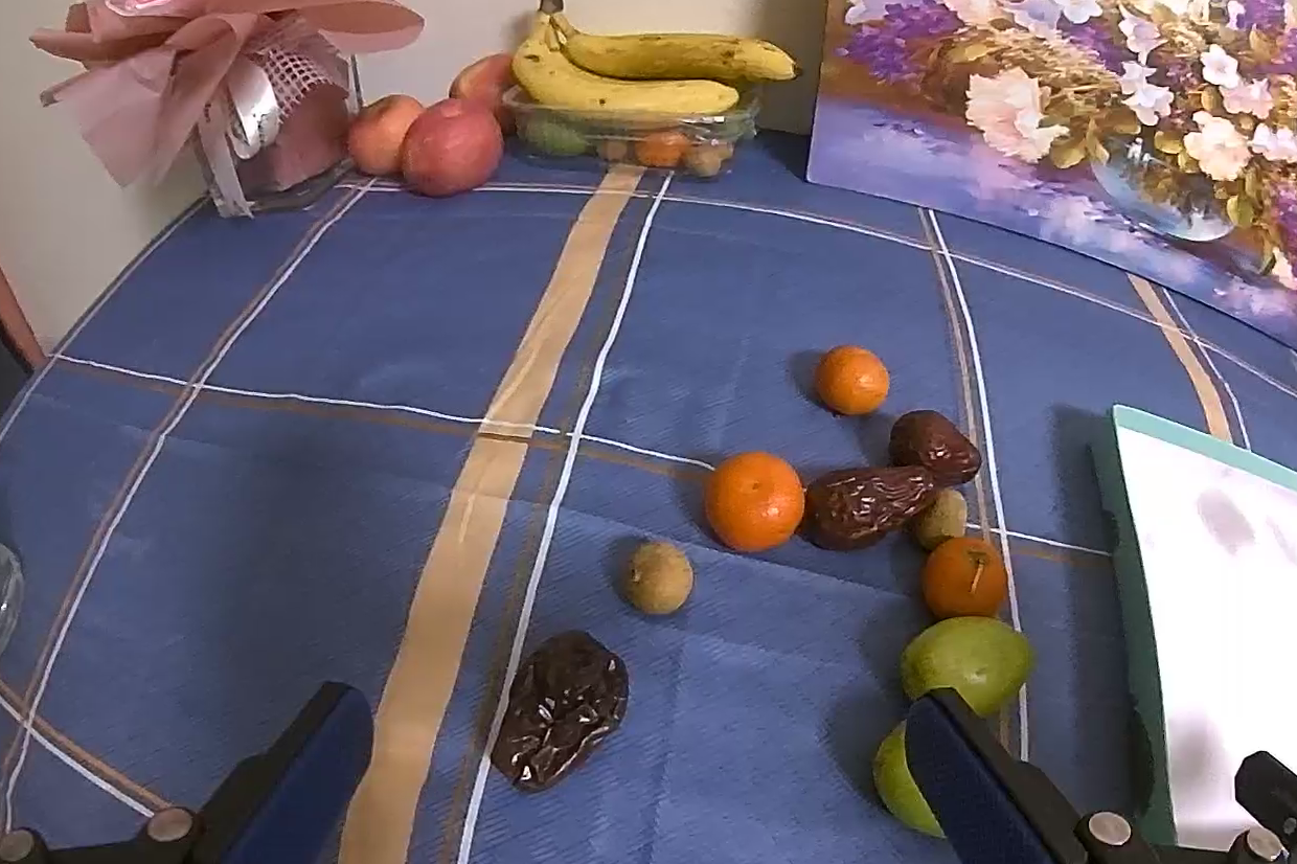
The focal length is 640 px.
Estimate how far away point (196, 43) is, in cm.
26.3
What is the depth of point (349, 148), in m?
0.427
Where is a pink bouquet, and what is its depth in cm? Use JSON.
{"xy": [218, 30], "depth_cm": 25.2}
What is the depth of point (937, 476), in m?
0.259
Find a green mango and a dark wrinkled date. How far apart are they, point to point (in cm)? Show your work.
Green mango: at (979, 658), depth ≈ 19.5 cm
Dark wrinkled date: at (567, 701), depth ≈ 19.5 cm
Offset across the image ≈ 14.1 cm
Depth offset = 19.5 - 19.5 = 0.0 cm
Distance = √(offset across the image² + depth offset²) = √(14.1² + 0.0²) = 14.1 cm
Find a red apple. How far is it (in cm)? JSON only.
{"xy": [451, 148], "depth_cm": 38.7}
